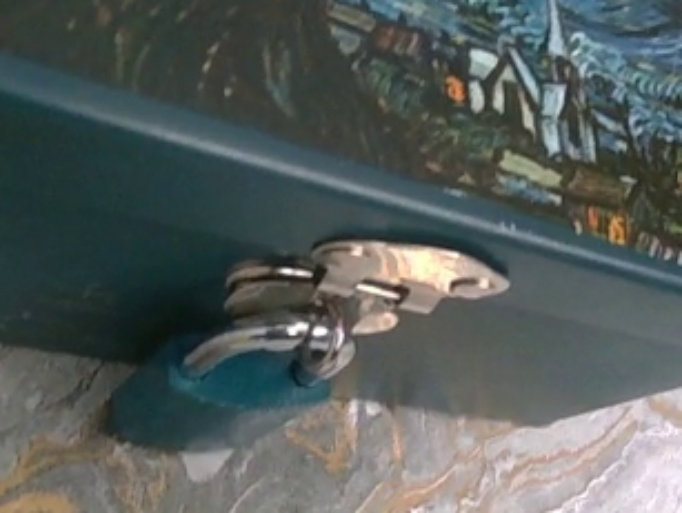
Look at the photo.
What's the distance from my viewpoint to the surface at (403, 112)? (in meters)

0.083

Quick check: how far is the surface at (265, 305) from the surface at (23, 243)? (in meters)

0.028

Which of the surface at (536, 309) and the surface at (147, 21) is at the greater distance from the camera?

surface at (536, 309)

